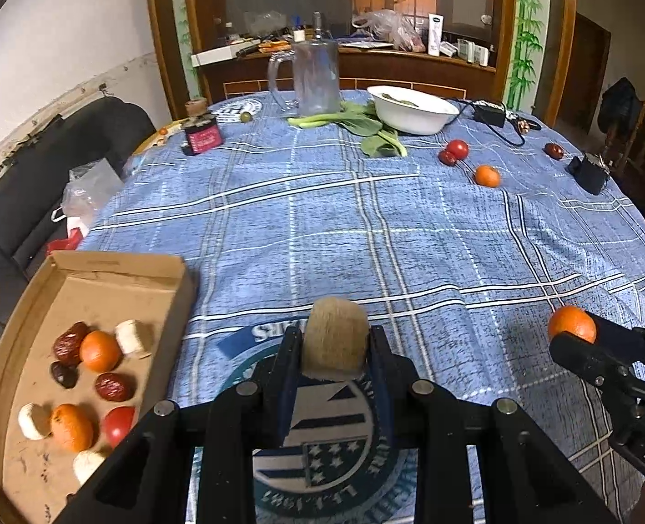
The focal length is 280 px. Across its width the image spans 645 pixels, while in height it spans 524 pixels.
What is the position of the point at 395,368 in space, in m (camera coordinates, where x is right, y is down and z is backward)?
(0.025, 0.036, -0.088)

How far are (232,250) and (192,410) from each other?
0.189 metres

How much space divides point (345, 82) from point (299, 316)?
3.059 feet

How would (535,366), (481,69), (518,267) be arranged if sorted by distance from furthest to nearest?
(481,69) > (518,267) > (535,366)

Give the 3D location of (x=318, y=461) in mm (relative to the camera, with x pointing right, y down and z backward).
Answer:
(-4, 115, -131)

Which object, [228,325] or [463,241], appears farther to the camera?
[463,241]

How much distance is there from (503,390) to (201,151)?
479 millimetres

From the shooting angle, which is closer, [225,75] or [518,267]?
[518,267]

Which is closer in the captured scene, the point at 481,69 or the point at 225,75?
the point at 481,69

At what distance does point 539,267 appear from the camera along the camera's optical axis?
0.212 metres

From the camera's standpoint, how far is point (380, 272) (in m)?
0.222

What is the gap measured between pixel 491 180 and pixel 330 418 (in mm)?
308

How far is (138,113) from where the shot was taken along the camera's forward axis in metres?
0.949

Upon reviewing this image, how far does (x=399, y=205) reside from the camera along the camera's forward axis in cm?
27.6

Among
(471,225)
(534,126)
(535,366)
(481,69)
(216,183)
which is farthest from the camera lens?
(481,69)

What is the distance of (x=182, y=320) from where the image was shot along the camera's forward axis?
188mm

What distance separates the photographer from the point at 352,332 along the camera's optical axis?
4.28 inches

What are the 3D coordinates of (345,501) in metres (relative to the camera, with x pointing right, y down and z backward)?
(0.011, 0.134, -0.113)

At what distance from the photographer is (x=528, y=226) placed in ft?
0.767

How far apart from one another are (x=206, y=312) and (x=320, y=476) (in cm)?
14.4

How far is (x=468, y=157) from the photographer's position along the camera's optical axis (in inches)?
13.88

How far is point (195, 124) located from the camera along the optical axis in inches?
14.20

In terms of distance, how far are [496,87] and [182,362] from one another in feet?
3.718
